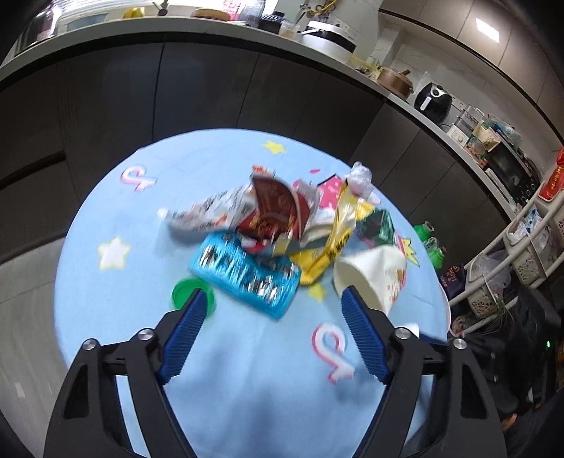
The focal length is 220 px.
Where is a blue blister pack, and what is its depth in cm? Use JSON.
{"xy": [265, 283], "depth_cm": 19.4}
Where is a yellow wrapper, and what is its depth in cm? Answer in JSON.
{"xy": [314, 261], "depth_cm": 21.6}
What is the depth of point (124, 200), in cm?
20.4
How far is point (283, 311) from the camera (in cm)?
18.8
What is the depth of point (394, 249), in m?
0.230
